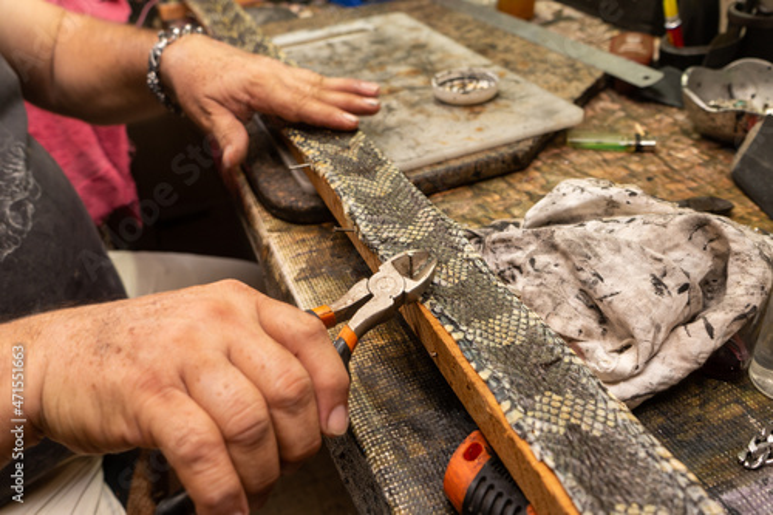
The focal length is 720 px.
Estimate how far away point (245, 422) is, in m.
0.325
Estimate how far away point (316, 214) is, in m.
0.543
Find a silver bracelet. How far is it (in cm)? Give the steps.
Position in the image: (156, 64)
Endpoints: (158, 99), (175, 27)
Span in the image = sqrt((175 - 158)^2 + (99 - 27)^2) = 74 px
Physical span: about 6.4 cm
Depth = focal length * physical span / span in the image = 720 * 6.4 / 74 = 62.3 cm
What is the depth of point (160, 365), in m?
0.335
